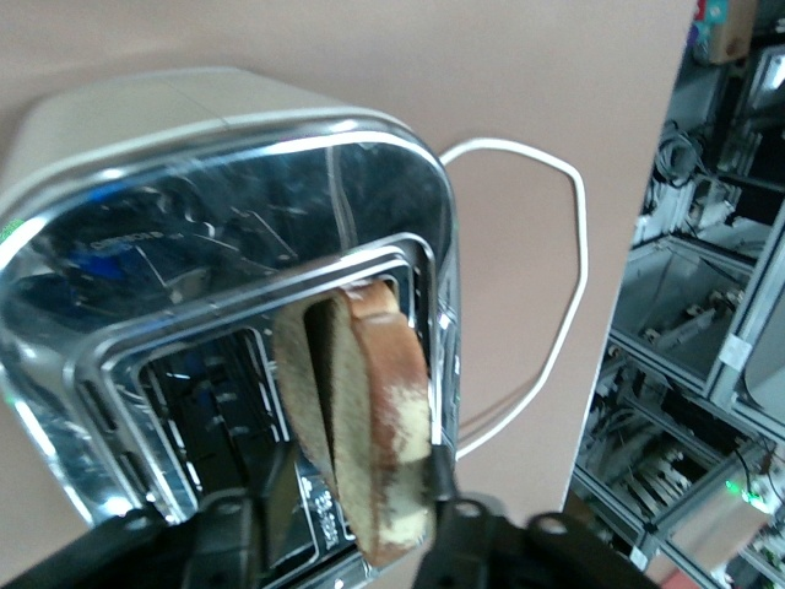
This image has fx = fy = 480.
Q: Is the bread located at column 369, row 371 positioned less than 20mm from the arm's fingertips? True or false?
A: False.
